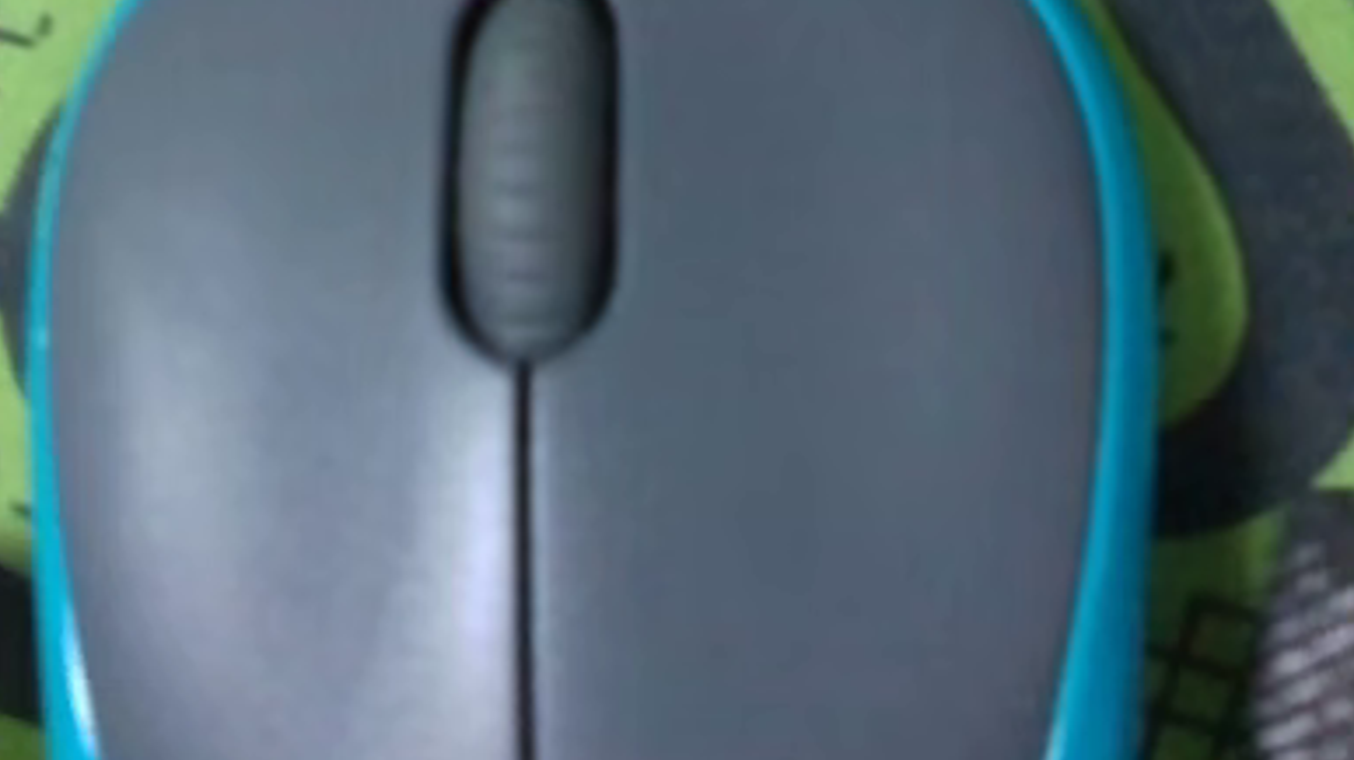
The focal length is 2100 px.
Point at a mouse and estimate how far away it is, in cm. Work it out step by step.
Location: (596, 337)
Edges: (29, 378), (1156, 378)
Size in pixels = 1156 - 29 = 1127 px
Physical size ≈ 5.7 cm
Depth = focal length * physical size / size in pixels = 2100 * 5.7 / 1127 = 10.6 cm
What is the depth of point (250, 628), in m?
0.103
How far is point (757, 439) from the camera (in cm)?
10.0
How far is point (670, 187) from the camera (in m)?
0.104
